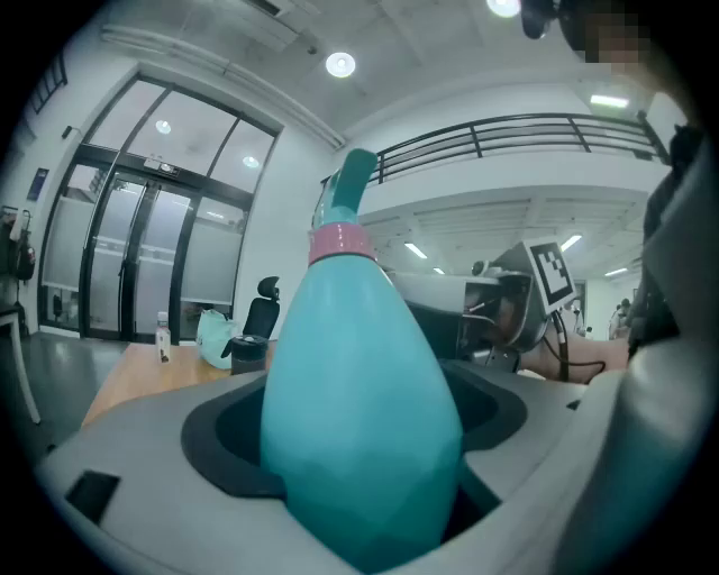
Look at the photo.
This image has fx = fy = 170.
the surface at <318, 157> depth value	3.13 meters
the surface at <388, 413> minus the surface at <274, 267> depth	-2.58 meters
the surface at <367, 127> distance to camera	2.94 meters
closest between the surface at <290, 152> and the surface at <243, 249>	the surface at <243, 249>
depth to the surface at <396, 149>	2.41 meters
